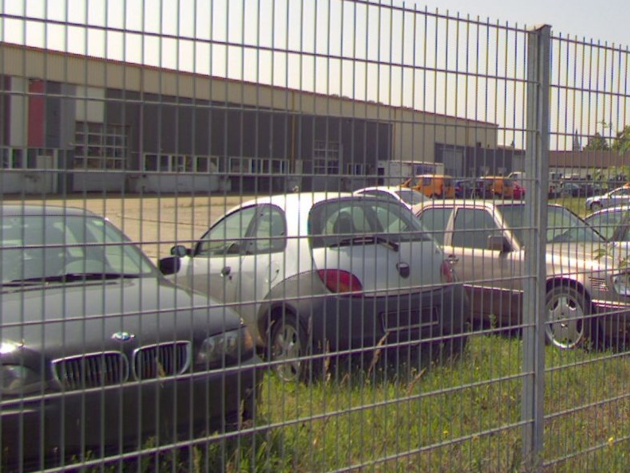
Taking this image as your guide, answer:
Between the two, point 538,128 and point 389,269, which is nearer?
point 538,128

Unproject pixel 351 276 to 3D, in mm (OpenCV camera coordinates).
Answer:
(272, 278, 5763)

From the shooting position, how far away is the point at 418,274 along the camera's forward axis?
19.6 ft

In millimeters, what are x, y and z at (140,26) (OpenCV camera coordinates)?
(-494, -588, 2386)

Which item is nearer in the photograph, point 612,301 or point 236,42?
point 236,42

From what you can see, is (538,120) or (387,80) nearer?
(387,80)

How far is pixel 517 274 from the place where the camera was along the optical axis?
287 inches

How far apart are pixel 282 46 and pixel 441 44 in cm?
67

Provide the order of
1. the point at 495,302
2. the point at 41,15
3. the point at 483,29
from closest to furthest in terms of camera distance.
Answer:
the point at 41,15 → the point at 483,29 → the point at 495,302

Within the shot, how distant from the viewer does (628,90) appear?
3.36 m

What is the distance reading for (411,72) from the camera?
2.86 m

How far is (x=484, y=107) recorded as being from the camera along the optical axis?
3.03 metres

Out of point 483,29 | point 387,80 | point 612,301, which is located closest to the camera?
point 387,80

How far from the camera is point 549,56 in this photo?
10.4 feet

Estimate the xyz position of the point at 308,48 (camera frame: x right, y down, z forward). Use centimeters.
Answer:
(-2, -60, 267)

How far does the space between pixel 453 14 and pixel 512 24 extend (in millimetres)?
326

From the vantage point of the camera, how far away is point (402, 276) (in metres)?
5.91

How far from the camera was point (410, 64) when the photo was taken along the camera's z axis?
113 inches

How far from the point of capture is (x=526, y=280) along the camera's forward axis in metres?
7.22

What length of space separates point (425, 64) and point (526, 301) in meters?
4.75

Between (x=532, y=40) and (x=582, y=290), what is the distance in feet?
13.0

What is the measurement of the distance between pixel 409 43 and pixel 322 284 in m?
3.07

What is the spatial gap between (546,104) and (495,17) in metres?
0.44
